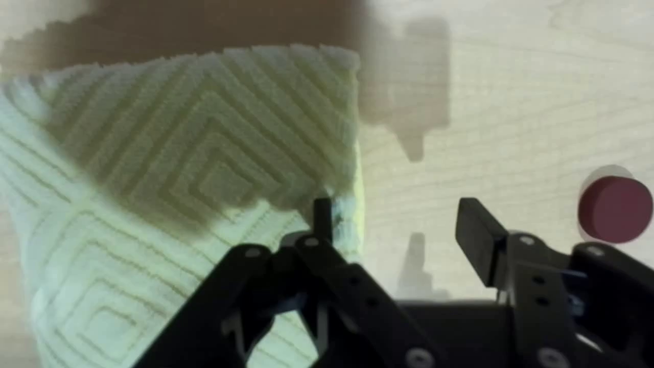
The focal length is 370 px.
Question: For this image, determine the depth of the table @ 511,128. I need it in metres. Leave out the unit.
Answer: 0.215

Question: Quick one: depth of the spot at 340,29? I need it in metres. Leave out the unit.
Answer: 0.196

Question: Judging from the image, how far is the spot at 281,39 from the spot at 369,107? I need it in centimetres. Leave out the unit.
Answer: 5.8

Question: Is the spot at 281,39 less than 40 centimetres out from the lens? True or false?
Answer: true

